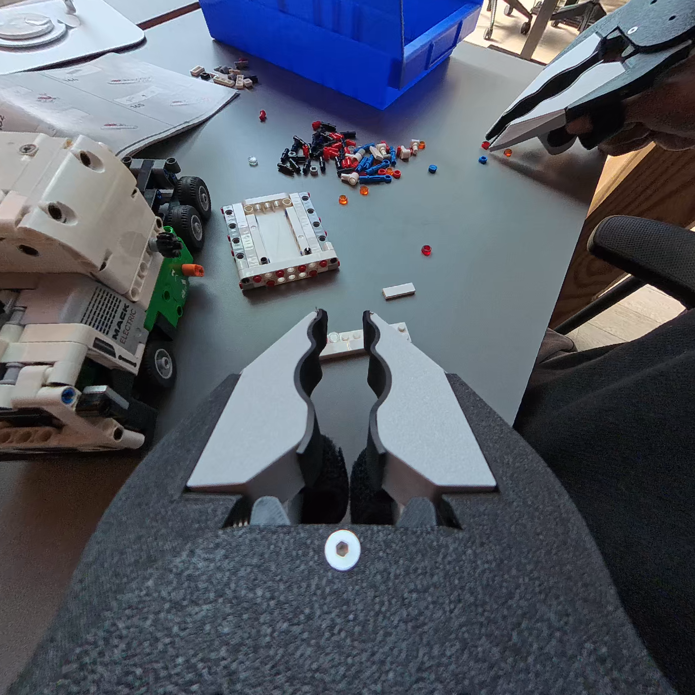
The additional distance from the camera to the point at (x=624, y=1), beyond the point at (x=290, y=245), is 242 cm.
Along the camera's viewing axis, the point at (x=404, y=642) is 4 cm out.
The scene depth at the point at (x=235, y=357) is 19 cm.
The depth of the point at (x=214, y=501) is 6 cm.
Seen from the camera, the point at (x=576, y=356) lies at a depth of 32 cm.
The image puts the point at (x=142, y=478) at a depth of 6 cm.
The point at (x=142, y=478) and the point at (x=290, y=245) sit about 20 cm from each other.
